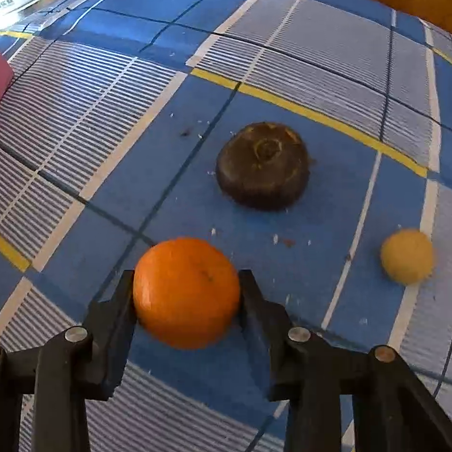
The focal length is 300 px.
To slide the small yellow fruit near (405, 252) to the horizontal centre of the photo, which way should it move, left or right?
Answer: left
If the dark round fruit near (263, 163)'s image x-coordinate (increasing rightward) were mistakenly reported using the orange near (186, 283)'s, would the value be too small or too large?
Answer: too small
Someone behind the camera has a finger on the dark round fruit near (263, 163). Should I tell them to slide it right or left to reach the small yellow fruit near (405, 252)?
Answer: right
